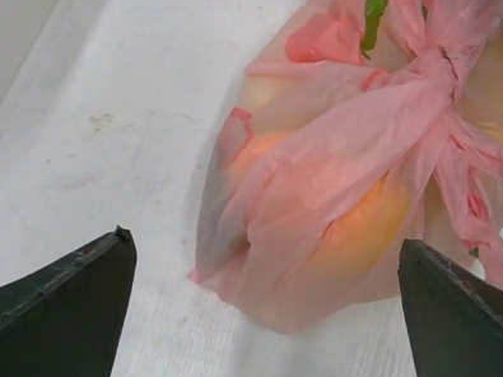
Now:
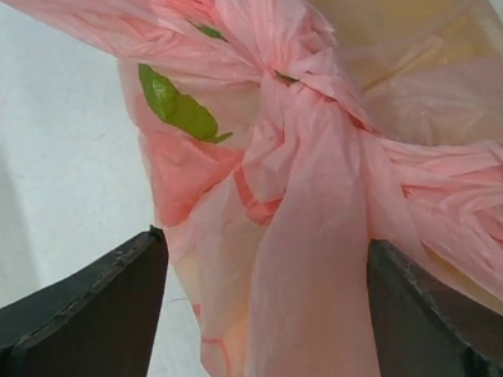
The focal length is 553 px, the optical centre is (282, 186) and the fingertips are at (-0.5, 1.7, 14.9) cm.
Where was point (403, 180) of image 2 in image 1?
[452, 132]
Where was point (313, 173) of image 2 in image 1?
[416, 93]
